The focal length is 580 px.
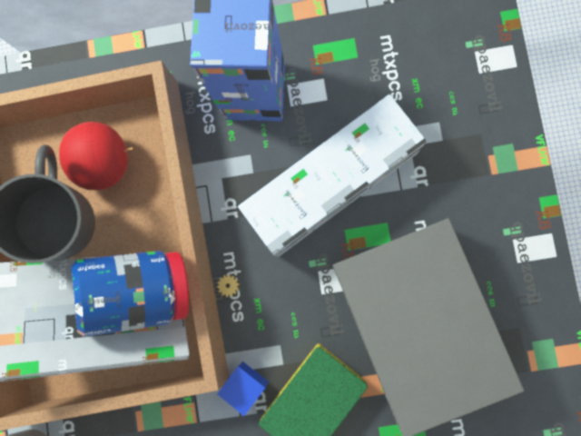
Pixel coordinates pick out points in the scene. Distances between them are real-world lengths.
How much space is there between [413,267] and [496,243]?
13.4cm

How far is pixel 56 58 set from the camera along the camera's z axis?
761 mm

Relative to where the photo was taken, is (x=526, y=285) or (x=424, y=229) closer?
(x=424, y=229)

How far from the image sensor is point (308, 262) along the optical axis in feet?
2.350

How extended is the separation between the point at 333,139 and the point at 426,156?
136 millimetres

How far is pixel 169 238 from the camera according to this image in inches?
28.60

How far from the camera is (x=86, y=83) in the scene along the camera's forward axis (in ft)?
2.220

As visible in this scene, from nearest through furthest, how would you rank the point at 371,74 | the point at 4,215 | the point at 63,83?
the point at 4,215, the point at 63,83, the point at 371,74

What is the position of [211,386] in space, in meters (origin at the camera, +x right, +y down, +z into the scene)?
(-0.086, 0.184, 0.635)

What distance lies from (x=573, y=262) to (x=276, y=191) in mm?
1059

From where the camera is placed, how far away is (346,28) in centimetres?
74.2

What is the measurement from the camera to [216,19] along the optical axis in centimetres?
54.7

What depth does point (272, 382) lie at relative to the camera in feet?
2.313

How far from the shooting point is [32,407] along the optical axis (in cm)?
68.4

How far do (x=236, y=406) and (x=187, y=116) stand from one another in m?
0.361

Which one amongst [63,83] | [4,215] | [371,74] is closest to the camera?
[4,215]

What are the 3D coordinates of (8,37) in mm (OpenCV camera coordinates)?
(-496, -317, 1020)

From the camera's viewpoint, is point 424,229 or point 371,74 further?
point 371,74

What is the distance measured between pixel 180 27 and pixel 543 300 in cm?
56.8

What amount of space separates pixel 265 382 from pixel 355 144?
0.298m

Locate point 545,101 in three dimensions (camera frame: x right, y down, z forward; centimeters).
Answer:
(64.5, -29.5, 146.9)

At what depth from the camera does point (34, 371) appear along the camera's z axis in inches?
23.00
